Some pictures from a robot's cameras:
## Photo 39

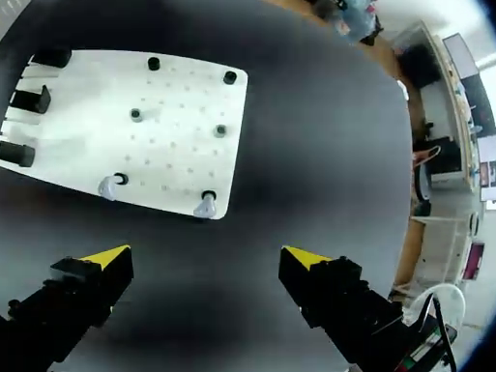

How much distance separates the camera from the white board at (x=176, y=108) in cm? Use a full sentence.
The range from the camera to the white board at (x=176, y=108) is 17.6 cm.
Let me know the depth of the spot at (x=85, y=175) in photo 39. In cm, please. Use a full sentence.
The range from the camera to the spot at (x=85, y=175) in photo 39 is 14.5 cm.
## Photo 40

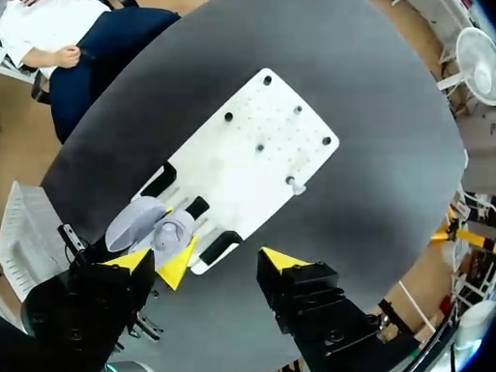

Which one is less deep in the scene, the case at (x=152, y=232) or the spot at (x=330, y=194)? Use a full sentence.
Of the case at (x=152, y=232) and the spot at (x=330, y=194), nearest the camera position is the case at (x=152, y=232).
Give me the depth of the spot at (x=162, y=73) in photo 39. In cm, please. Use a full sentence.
Measured from the camera, the spot at (x=162, y=73) in photo 39 is 17.2 cm away.
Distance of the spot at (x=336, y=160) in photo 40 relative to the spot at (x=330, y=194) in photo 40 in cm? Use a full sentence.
The distance from the spot at (x=330, y=194) in photo 40 to the spot at (x=336, y=160) in photo 40 is 5.3 cm.
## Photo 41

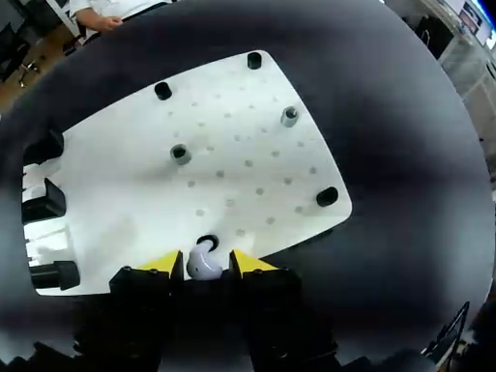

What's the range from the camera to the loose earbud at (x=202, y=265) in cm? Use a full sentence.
From the lens, the loose earbud at (x=202, y=265) is about 9.0 cm away.
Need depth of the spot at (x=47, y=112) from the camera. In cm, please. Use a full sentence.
The spot at (x=47, y=112) lies at roughly 15.2 cm from the camera.
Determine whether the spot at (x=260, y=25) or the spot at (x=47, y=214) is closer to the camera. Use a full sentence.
Of the two, the spot at (x=260, y=25) and the spot at (x=47, y=214), the one nearest the camera is the spot at (x=47, y=214).
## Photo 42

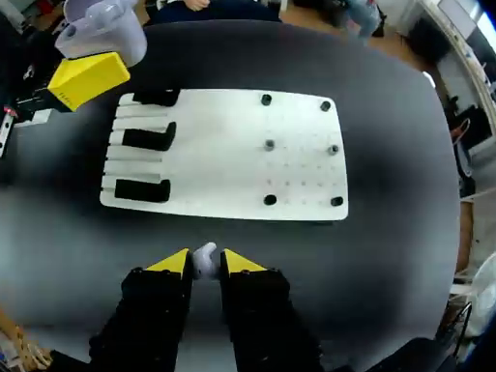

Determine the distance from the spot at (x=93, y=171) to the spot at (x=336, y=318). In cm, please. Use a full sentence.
The distance from the spot at (x=93, y=171) to the spot at (x=336, y=318) is 36.9 cm.
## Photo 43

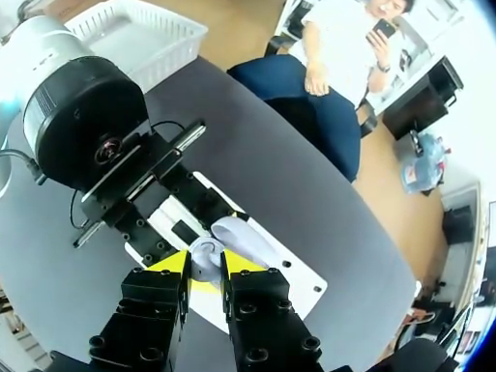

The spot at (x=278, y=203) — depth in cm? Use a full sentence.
The spot at (x=278, y=203) lies at roughly 32.6 cm from the camera.
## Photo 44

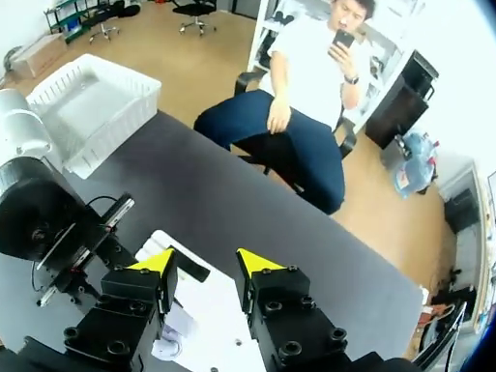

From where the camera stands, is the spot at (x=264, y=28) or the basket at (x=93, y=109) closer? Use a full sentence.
Of the spot at (x=264, y=28) and the basket at (x=93, y=109), the camera is closer to the basket at (x=93, y=109).
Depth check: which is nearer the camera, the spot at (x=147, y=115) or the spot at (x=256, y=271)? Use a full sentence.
The spot at (x=147, y=115) and the spot at (x=256, y=271) differ in depth, and the closer of them is the spot at (x=256, y=271).
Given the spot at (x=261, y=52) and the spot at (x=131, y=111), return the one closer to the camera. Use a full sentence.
For the spot at (x=261, y=52) versus the spot at (x=131, y=111), closer to the camera is the spot at (x=131, y=111).
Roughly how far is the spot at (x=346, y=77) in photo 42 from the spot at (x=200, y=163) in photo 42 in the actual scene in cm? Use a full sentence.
The distance separating the spot at (x=346, y=77) in photo 42 and the spot at (x=200, y=163) in photo 42 is roughly 26.8 cm.
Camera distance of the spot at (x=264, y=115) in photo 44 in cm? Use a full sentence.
Measured from the camera, the spot at (x=264, y=115) in photo 44 is 78.0 cm away.
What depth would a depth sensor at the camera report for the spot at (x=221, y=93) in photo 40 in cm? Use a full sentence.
Along the camera's viewing axis, the spot at (x=221, y=93) in photo 40 is 27.7 cm out.
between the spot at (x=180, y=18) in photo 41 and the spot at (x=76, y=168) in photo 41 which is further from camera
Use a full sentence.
Comparing how far the spot at (x=180, y=18) in photo 41 and the spot at (x=76, y=168) in photo 41 are from the camera, the farther is the spot at (x=180, y=18) in photo 41.
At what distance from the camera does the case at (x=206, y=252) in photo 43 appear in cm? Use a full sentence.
The image puts the case at (x=206, y=252) in photo 43 at a depth of 11.7 cm.
